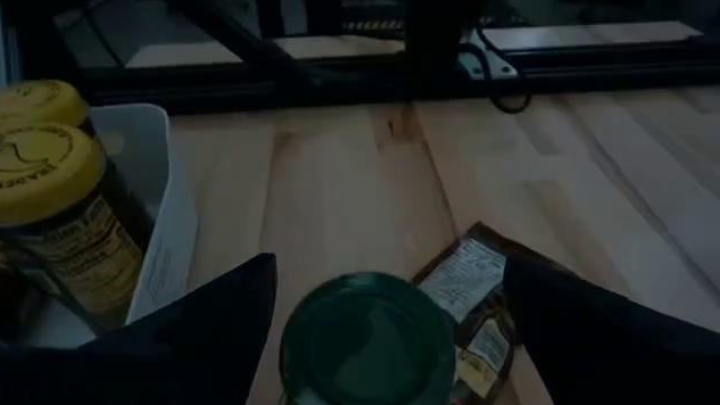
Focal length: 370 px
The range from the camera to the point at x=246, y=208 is 11.1 inches.
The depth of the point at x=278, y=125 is 14.3 inches.
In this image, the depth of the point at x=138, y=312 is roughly 6.2 inches.
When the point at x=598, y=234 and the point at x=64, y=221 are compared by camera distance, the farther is the point at x=598, y=234.
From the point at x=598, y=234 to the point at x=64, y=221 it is 12.0 inches.
